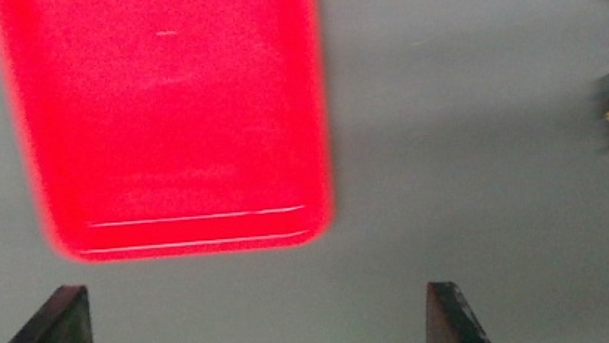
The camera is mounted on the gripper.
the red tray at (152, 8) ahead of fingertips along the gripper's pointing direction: 34.6 cm
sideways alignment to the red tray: left: 11.6 cm
